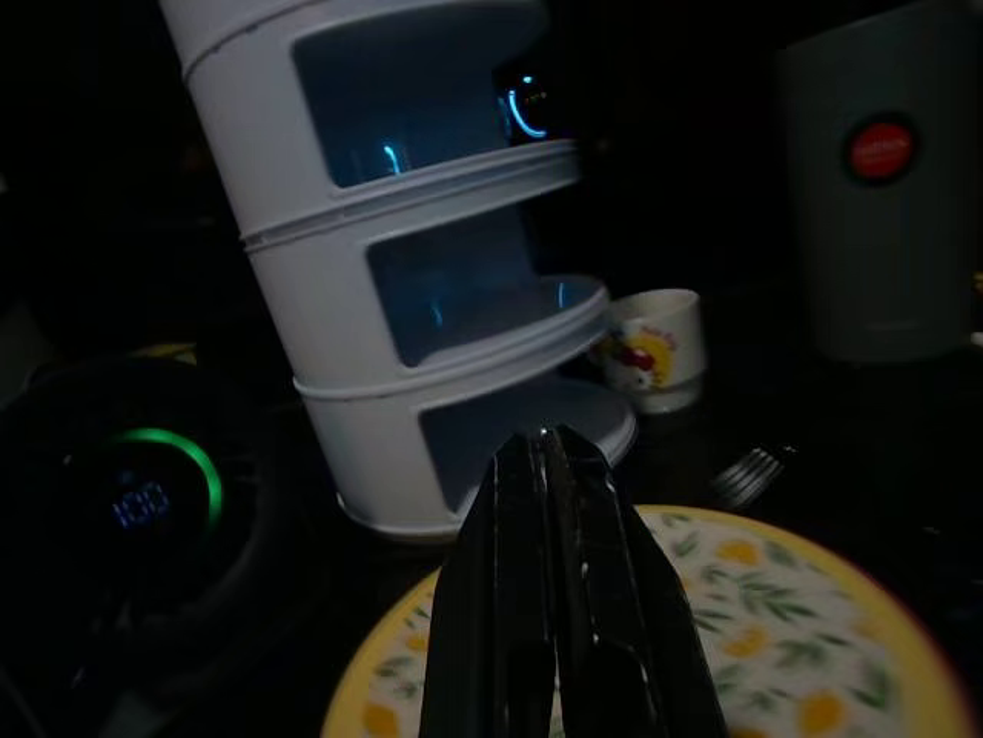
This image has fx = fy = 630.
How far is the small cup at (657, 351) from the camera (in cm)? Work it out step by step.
Real size: about 7.7 cm
Opposite edges: (602, 358), (702, 346)
Apparent size = sqrt((702 - 602)^2 + (358 - 346)^2) = 101 px
Distance from the camera = focal length * real size / apparent size = 630 * 7.7 / 101 = 48.0 cm
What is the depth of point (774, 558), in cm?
27.0
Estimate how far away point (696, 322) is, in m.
0.485
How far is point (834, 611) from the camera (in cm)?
23.6
